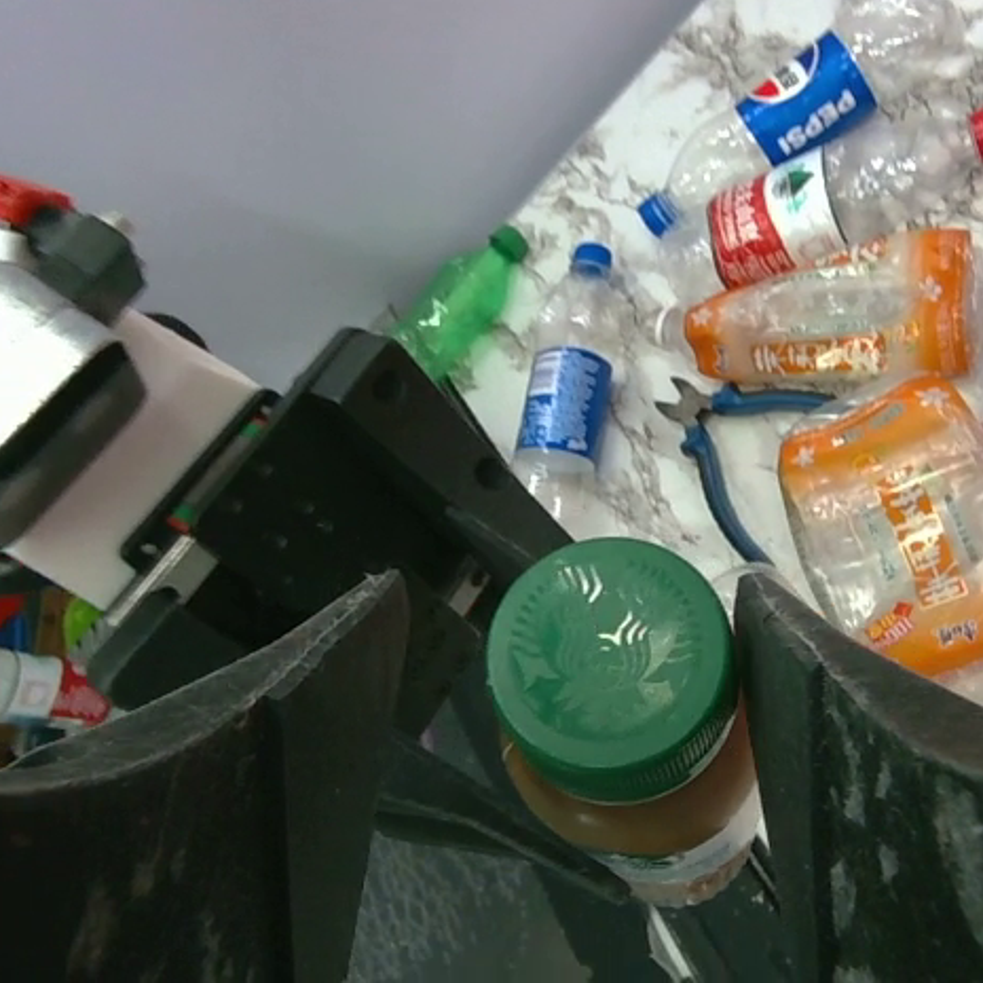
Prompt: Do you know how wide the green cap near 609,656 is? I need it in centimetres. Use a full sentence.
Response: The real width of the green cap near 609,656 is roughly 3.7 centimetres.

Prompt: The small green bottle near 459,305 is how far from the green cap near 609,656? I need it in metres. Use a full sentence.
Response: The real-world distance between the green cap near 609,656 and the small green bottle near 459,305 is approximately 0.616 metres.

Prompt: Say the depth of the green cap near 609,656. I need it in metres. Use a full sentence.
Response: In camera coordinates, the green cap near 609,656 has a depth of 0.126 metres.

